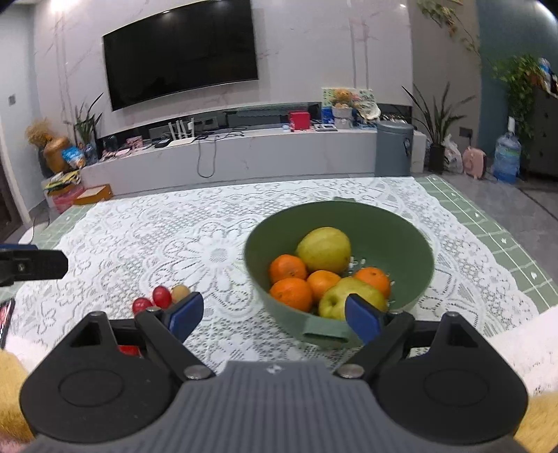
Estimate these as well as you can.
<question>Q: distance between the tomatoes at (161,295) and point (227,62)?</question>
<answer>Roughly 177.8 centimeters.</answer>
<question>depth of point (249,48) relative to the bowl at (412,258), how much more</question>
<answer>Roughly 119.1 centimeters.</answer>
